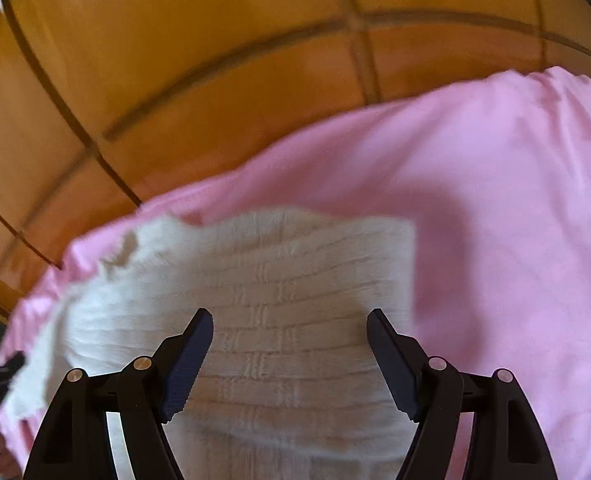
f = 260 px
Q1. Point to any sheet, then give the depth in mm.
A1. <498, 220>, 155 millimeters

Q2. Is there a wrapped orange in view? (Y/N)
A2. N

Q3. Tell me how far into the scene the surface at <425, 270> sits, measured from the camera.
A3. Maybe 156 millimeters.

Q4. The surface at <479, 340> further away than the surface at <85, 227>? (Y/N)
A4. N

